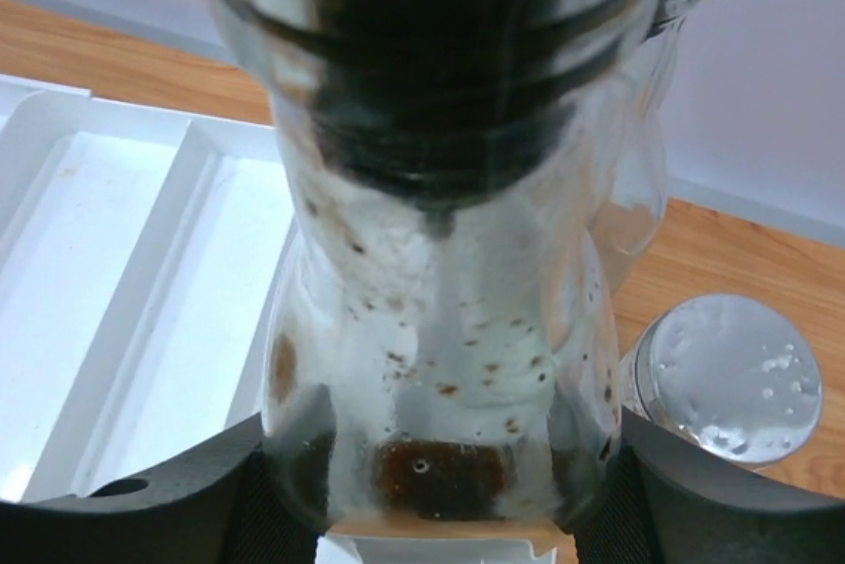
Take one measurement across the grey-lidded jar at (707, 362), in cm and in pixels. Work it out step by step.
Actual span ≈ 5.9 cm
Endpoints: (646, 330), (819, 421)
Span in the image = sqrt((819 - 646)^2 + (421 - 330)^2) = 195 px
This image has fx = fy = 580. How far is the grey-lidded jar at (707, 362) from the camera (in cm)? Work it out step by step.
Distance from the camera = focal length * actual span / span in the image = 580 * 5.9 / 195 = 17.5 cm
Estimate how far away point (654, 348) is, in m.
0.184
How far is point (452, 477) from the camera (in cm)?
7.8
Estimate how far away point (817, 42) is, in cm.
29.5
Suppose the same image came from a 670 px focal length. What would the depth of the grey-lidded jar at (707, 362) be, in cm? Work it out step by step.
Distance from the camera = focal length * actual span / span in the image = 670 * 5.9 / 195 = 20.3 cm
